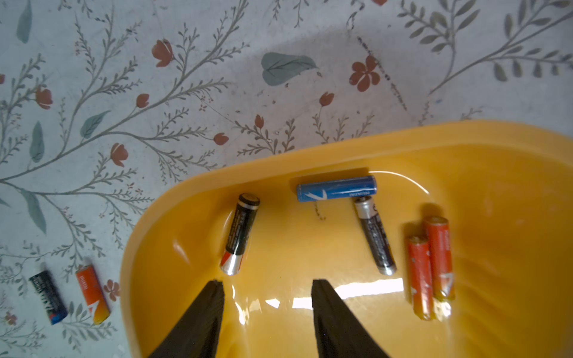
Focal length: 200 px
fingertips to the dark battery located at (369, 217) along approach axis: 0.027 meters
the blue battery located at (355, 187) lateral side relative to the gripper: right
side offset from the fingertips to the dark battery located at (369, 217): 0.053 meters right
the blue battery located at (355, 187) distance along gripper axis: 0.034 meters
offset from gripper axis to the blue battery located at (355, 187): 0.045 meters right and 0.033 meters up
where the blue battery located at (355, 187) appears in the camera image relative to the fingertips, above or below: above
